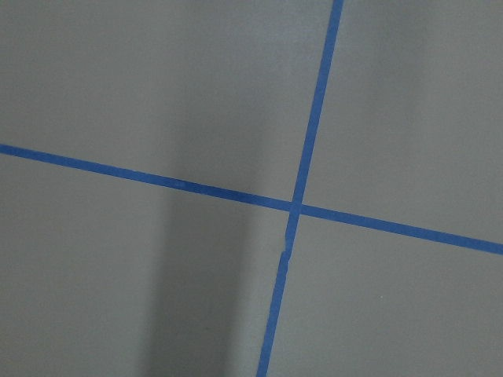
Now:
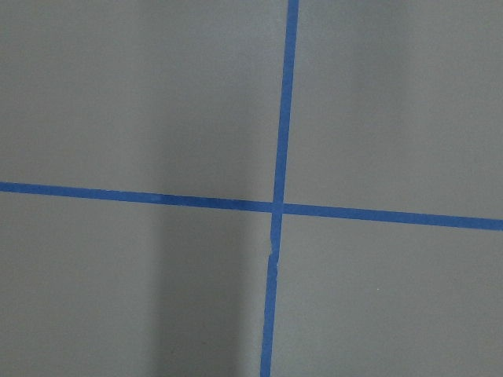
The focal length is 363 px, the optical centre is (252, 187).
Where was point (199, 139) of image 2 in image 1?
[228, 132]
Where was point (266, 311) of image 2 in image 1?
[271, 305]
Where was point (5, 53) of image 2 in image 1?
[47, 24]
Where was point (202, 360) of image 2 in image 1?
[204, 345]
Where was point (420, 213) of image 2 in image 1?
[430, 229]
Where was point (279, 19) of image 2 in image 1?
[320, 28]
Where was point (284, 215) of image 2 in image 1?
[301, 216]
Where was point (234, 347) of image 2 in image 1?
[237, 336]
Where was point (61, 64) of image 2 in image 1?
[102, 42]
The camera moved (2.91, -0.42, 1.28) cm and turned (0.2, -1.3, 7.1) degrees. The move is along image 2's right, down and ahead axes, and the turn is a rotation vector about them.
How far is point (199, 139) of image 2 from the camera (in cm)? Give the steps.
Match in image 1: (228, 132)
Lens distortion: small
Corrected for the turn = (228, 132) rotated by (-0.2, 1.3, -7.1) degrees = (230, 136)
Disparity in x = 230 - 199 = 31 px
Pixels from centre = 230 - 252 = -22 px
Depth = (focal length × move right - pixels from centre × move ahead) / disparity = (363 × 2.91 - (-22) × 1.28) / 31 = (1056.33 - (-28.16)) / 31 = 1084.49 / 31 = 35.0 cm
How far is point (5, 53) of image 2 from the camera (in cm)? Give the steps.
Match in image 1: (47, 24)
Lens distortion: small
Corrected for the turn = (47, 24) rotated by (-0.2, 1.3, -7.1) degrees = (40, 53)
Disparity in x = 40 - 5 = 35 px
Pixels from centre = 40 - 252 = -212 px
Depth = (focal length × move right - pixels from centre × move ahead) / disparity = (363 × 2.91 - (-212) × 1.28) / 35 = (1056.33 - (-271.36)) / 35 = 1327.69 / 35 = 37.9 cm
